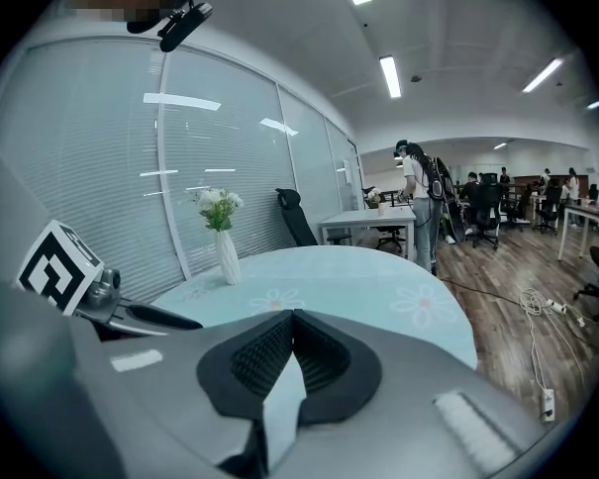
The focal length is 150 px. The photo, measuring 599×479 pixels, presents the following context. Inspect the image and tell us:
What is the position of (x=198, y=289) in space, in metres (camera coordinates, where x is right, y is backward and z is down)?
(-0.403, -0.513, 0.203)

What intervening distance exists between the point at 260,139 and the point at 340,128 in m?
2.331

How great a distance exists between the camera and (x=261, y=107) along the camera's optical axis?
3.329 feet

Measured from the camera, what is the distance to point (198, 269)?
0.704 meters

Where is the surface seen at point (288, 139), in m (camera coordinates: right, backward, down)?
(-0.099, -1.292, -0.983)

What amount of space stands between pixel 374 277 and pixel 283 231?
2.987ft

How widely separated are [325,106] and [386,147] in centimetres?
210.9

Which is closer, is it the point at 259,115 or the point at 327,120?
the point at 259,115

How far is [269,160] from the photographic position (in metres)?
1.111

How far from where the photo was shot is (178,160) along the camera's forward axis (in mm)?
593

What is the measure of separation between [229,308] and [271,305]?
5.04 inches

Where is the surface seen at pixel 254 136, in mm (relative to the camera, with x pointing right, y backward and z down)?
(-336, -979, -795)

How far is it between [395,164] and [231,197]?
16.801 ft

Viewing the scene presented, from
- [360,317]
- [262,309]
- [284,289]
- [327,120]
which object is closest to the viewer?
[360,317]

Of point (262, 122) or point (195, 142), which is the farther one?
point (262, 122)

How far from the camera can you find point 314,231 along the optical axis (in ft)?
5.287

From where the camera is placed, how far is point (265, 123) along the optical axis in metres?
1.061

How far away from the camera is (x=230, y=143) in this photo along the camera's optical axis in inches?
32.60

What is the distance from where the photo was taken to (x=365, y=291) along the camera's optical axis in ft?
1.206

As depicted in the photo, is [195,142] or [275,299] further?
[195,142]

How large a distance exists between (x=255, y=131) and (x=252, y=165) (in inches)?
12.35

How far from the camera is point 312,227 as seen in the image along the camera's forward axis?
5.193ft

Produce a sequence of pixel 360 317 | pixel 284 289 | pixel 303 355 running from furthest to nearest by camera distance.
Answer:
pixel 284 289 → pixel 360 317 → pixel 303 355
